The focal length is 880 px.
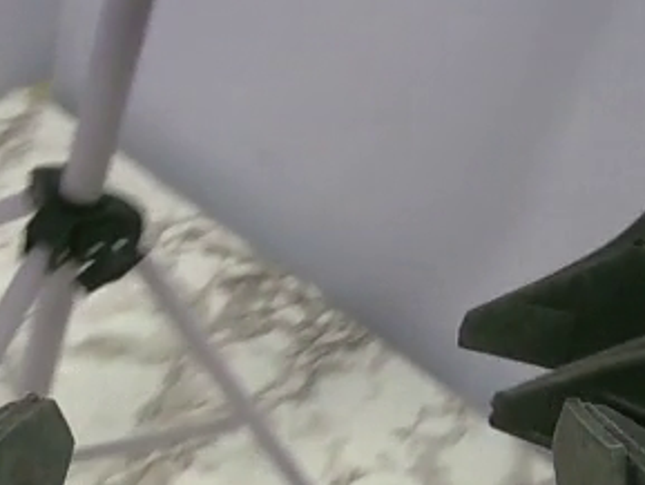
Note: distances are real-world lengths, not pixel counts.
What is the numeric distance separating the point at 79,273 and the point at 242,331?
364 mm

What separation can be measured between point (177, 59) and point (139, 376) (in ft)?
1.090

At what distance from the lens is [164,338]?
726 millimetres

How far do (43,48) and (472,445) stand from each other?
58.4 centimetres

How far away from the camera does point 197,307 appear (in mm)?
768

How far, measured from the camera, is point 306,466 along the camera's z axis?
67.7cm

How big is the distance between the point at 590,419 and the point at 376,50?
64.7 cm

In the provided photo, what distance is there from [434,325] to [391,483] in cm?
18.1

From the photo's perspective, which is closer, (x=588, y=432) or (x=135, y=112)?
(x=588, y=432)

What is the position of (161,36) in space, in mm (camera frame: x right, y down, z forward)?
(-154, -196, 863)

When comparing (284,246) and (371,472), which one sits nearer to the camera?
(371,472)

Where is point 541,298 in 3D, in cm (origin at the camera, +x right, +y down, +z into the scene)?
(9.2, 2.4, 36.6)

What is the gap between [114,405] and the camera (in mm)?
654

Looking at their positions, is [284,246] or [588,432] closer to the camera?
[588,432]

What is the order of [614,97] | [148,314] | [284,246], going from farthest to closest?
1. [284,246]
2. [148,314]
3. [614,97]

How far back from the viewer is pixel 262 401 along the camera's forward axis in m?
0.713

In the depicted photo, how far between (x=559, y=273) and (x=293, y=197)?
0.506 m

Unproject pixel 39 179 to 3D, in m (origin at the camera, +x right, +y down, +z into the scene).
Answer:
(-0.138, -0.030, 0.433)

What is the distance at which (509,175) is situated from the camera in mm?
736

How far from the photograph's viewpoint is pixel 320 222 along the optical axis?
848mm

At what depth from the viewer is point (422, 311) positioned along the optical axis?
2.709 ft

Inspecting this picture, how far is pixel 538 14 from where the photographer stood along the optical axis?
67.7 centimetres

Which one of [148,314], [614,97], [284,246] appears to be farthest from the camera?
[284,246]
